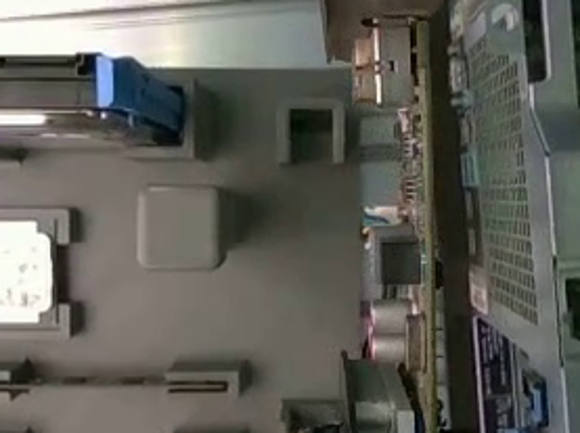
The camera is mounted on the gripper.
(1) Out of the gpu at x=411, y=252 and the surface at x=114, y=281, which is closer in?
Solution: The gpu at x=411, y=252.
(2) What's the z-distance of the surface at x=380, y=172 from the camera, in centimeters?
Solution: 42.3 cm.
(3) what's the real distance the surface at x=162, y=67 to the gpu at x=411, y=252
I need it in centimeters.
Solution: 28.6 cm.
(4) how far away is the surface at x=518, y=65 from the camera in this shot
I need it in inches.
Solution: 10.8 in.
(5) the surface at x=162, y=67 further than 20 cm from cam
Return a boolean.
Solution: True
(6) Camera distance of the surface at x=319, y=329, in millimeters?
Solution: 422 mm.
